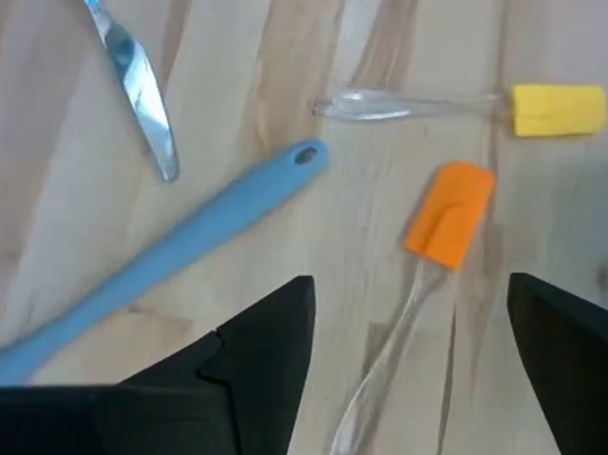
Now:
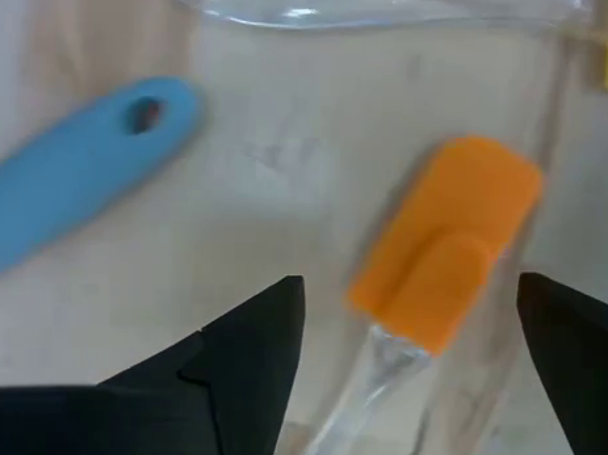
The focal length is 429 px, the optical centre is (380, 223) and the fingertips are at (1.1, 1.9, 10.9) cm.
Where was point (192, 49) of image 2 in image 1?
[320, 132]
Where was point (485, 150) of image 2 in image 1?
[464, 165]
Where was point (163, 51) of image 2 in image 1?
[305, 133]
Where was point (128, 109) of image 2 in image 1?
[299, 153]
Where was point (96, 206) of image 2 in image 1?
[277, 203]
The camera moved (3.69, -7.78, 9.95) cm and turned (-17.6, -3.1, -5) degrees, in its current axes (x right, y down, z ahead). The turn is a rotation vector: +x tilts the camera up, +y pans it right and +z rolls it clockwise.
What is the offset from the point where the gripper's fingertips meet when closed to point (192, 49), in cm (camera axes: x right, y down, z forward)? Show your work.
In image 1: (320, 132)
Lens distortion: small
With the camera's turn undone = (320, 132) rotated by (17.6, 3.1, 5) degrees = (353, -24)
Disparity in x = 353 - 192 = 161 px
Pixels from centre = 353 - 380 = -27 px
Depth = (focal length * move right - pixels from centre * move ahead) / disparity = (429 * 3.69 - (-27) * 9.95) / 161 = (1583.01 - (-268.65)) / 161 = 1851.66 / 161 = 11.5 cm
Right of the camera = (x - centre x) * depth / focal length = (192 - 380) * 11.5 / 429 = -5.0 cm
Down from the camera = (y - centre y) * depth / focal length = (49 - 223) * 11.5 / 429 = -4.7 cm
From the fingertips = (right, down, depth) - fingertips = (-5.0, -4.7, 11.5) - (1.1, 1.9, 10.9) = (-6.1, -6.6, 0.6) cm
Would closing now pinch that exact spot? no
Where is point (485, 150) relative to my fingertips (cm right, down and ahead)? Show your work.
In image 1: (464, 165)
Lens distortion: small
With the camera's turn undone = (464, 165) rotated by (17.6, 3.1, 5) degrees = (509, 28)
Disparity in y = 28 - 150 = -122 px
Pixels from centre = 28 - 223 = -195 px
Depth = (focal length * move down - pixels from centre * move ahead) / disparity = (429 * (-7.78) - (-195) * 9.95) / (-122) = (-3337.62 - (-1940.25)) / (-122) = -1397.37 / (-122) = 11.5 cm
Right of the camera = (x - centre x) * depth / focal length = (485 - 380) * 11.5 / 429 = 2.8 cm
Down from the camera = (y - centre y) * depth / focal length = (150 - 223) * 11.5 / 429 = -2.0 cm
From the fingertips = (right, down, depth) - fingertips = (2.8, -2.0, 11.5) - (1.1, 1.9, 10.9) = (1.7, -3.9, 0.6) cm
Would closing now pinch that exact spot? no
